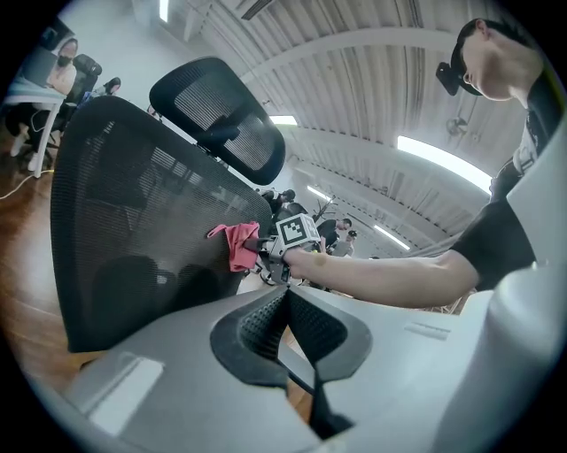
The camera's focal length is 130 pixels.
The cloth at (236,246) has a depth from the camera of 339 mm.
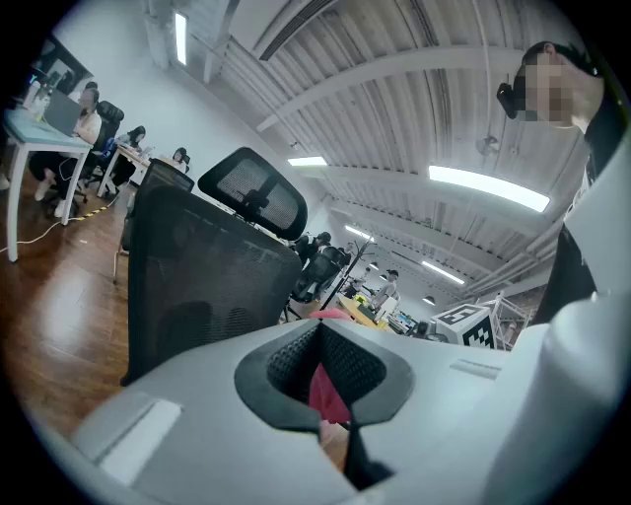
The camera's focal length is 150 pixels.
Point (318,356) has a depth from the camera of 98 mm.
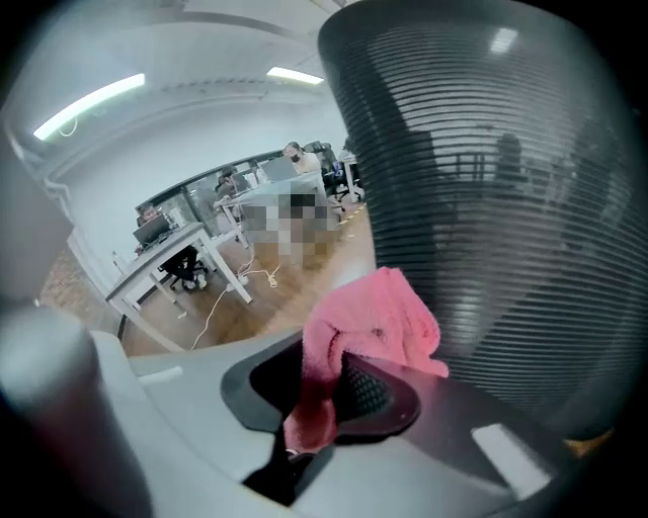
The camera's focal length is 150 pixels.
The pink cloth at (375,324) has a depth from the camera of 93 mm.
